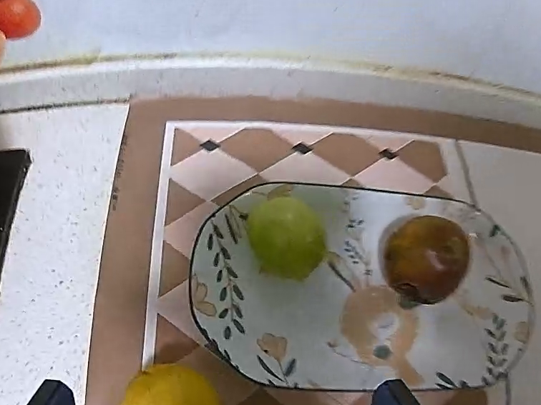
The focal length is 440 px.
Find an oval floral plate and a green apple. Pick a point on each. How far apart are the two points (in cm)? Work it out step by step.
Oval floral plate: pixel (490, 343), depth ≈ 29.5 cm
Green apple: pixel (284, 236), depth ≈ 28.9 cm
Gap across the image ≈ 18.9 cm
Depth gap = 29.5 - 28.9 = 0.6 cm
Total distance = √(gap across the image² + depth gap²) = √(18.9² + 0.6²) = 18.9 cm
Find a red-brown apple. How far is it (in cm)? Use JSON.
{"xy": [426, 258], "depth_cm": 27.9}
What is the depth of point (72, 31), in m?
0.339
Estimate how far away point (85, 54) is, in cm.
36.8
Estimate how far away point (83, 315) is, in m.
0.323
